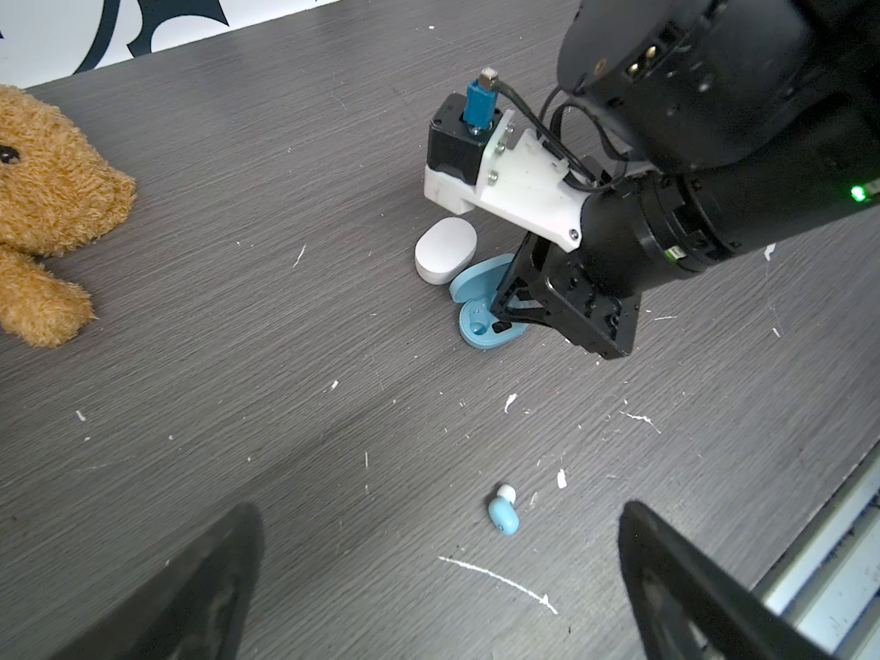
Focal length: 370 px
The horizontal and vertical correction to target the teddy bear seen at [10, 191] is 0.296 meters to the left and 0.044 meters up.
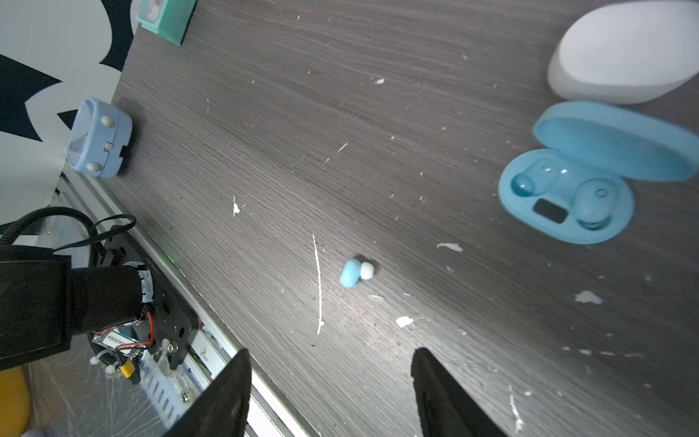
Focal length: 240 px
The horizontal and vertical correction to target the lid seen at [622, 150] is 0.133 meters to the right and 0.064 meters up.
